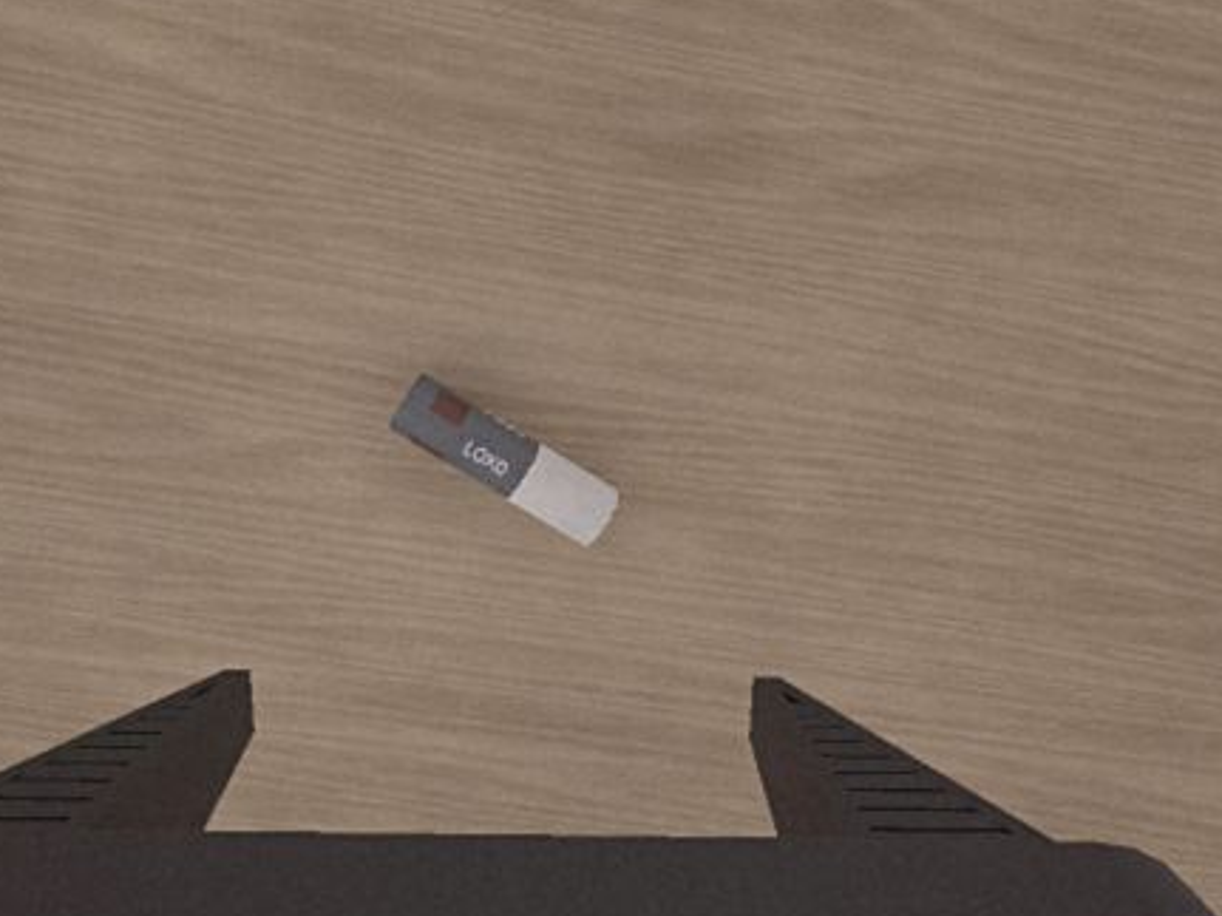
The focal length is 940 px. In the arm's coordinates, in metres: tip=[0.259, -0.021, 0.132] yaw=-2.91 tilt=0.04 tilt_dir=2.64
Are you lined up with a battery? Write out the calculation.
Battery: at (506, 460)
Going straight down, the gripper lands at: (518, 505)
Error right in the picture: about -0.004 m
Error up in the picture: about 0.014 m
Picture right, in the arm's axes = (cos(yaw), sin(yaw)) = (cos(-2.91), sin(-2.91)) = (-0.973, -0.230)
Picture up, in the arm's axes = (-sin(yaw), cos(yaw)) = (0.230, -0.973)
Move = error right * picture right + error up * picture up = -0.004 * (-0.973, -0.230) + 0.014 * (0.230, -0.973) = (0.007, -0.013) m
Goal = tip + move = (0.259, -0.021) + (0.007, -0.013) = (0.266, -0.034) m
Distance to move = sqrt(0.007^2 + (-0.013)^2) = 0.015 m
Lined up (within 0.02 m)? 0.015 < 0.02, so yes
